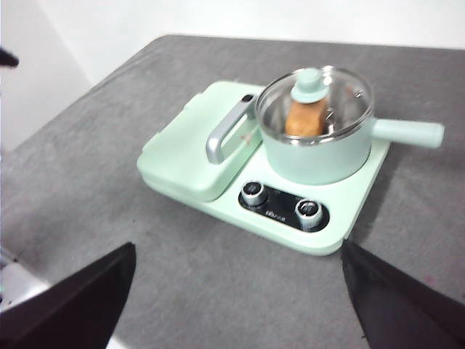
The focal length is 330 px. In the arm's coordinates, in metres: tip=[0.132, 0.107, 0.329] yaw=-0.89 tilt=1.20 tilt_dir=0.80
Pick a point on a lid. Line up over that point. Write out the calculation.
Lid: pixel (314, 101)
Spot straight below the gripper: below the picture
Error right in the picture ≈ 0.060 m
Error up in the picture ≈ 0.304 m
Picture right, in the arm's axes = (cos(yaw), sin(yaw)) = (cos(-0.89), sin(-0.89)) = (0.629, -0.777)
Picture up, in the arm's axes = (-sin(yaw), cos(yaw)) = (0.777, 0.629)
Move = error right × picture right + error up × picture up = 0.060 × (0.629, -0.777) + 0.304 × (0.777, 0.629) = (0.274, 0.145) m
Goal = tip + move = (0.132, 0.107) + (0.274, 0.145) = (0.406, 0.252) m
Length of the move = √(0.274² + 0.145²) = 0.310 m
Already lined up (within 0.02 m)? 0.310 ≥ 0.02, so no
